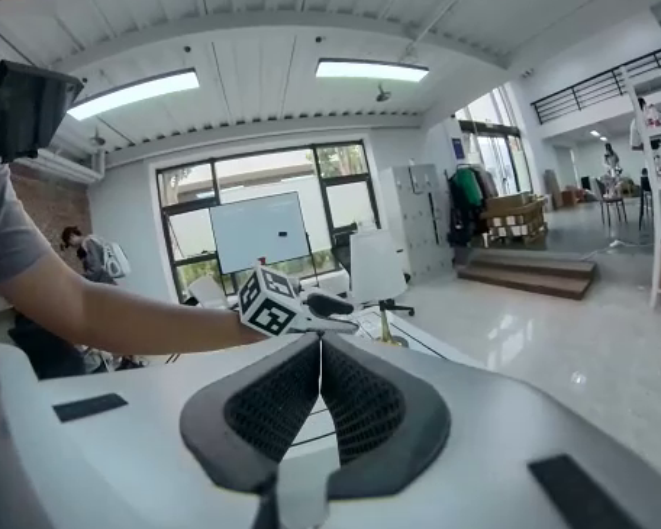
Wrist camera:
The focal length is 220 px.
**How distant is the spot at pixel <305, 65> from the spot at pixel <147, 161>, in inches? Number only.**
105.8

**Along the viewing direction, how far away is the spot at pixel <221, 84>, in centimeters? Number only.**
168.7

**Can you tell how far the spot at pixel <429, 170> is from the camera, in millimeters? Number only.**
3210

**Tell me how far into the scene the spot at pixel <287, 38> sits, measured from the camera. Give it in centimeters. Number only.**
127.9

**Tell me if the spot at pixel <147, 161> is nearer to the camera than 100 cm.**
no

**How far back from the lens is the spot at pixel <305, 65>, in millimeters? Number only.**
1711

